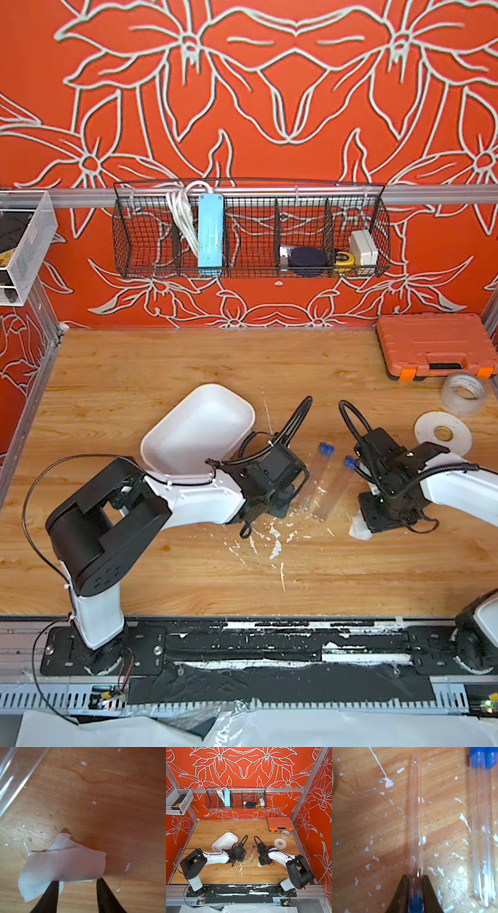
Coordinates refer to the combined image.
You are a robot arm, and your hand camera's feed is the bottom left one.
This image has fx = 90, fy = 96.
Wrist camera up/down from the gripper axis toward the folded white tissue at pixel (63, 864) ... up
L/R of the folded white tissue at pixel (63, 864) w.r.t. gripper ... left
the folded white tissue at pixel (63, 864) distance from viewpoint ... 8.5 cm
